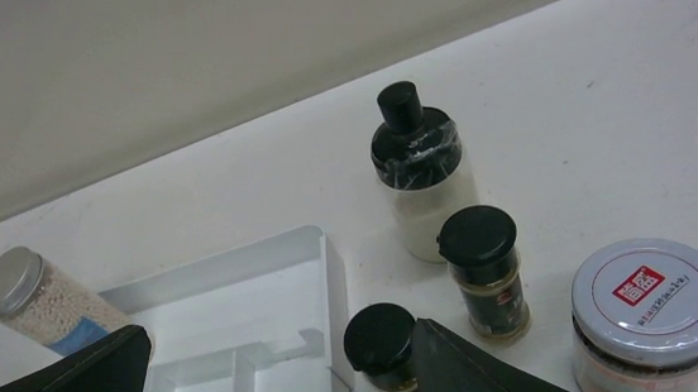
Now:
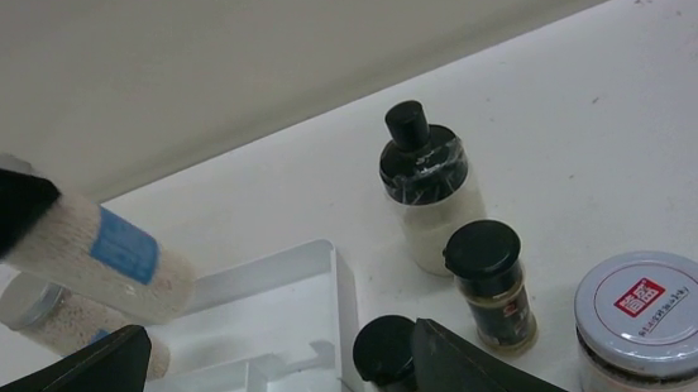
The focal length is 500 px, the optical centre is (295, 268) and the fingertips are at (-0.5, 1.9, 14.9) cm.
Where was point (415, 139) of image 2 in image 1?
[408, 122]
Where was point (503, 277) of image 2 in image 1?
[498, 265]
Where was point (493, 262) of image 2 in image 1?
[488, 249]
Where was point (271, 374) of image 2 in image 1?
[259, 363]
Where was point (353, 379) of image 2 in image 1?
[343, 368]
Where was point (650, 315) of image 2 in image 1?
[650, 303]
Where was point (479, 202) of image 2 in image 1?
[472, 188]
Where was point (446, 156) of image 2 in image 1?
[440, 139]
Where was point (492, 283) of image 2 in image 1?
[487, 271]
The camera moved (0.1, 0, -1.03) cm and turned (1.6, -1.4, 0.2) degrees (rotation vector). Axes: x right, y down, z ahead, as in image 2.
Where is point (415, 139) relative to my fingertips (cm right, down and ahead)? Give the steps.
Match in image 1: (408, 122)
Lens distortion: small
Without the rotation = (408, 122) rotated by (-1.6, 1.4, -0.2) degrees = (419, 136)
Shift in x = 419 - 415 = 4 px, too small to triangulate
Depth: about 31.7 cm
Right of the camera = (x - centre x) * depth / focal length = (415 - 295) * 31.7 / 500 = 7.6 cm
Down from the camera = (y - centre y) * depth / focal length = (139 - 268) * 31.7 / 500 = -8.2 cm
From the fingertips = (right, down, depth) - fingertips = (7.6, -8.2, 31.7) - (-0.5, 1.9, 14.9) = (8.1, -10.1, 16.8) cm
If I closed now, would that point be between the fingertips? no
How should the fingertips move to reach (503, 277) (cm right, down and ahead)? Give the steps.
Match in image 1: (498, 265)
Lens distortion: small
Without the rotation = (498, 265) rotated by (-1.6, 1.4, -0.2) degrees = (512, 278)
Shift in x = 512 - 503 = 9 px, too small to triangulate
Depth: about 27.1 cm
Right of the camera = (x - centre x) * depth / focal length = (503 - 295) * 27.1 / 500 = 11.3 cm
Down from the camera = (y - centre y) * depth / focal length = (277 - 268) * 27.1 / 500 = 0.5 cm
From the fingertips = (right, down, depth) - fingertips = (11.3, 0.5, 27.1) - (-0.5, 1.9, 14.9) = (11.8, -1.4, 12.2) cm
If I closed now, would that point be between the fingertips? no
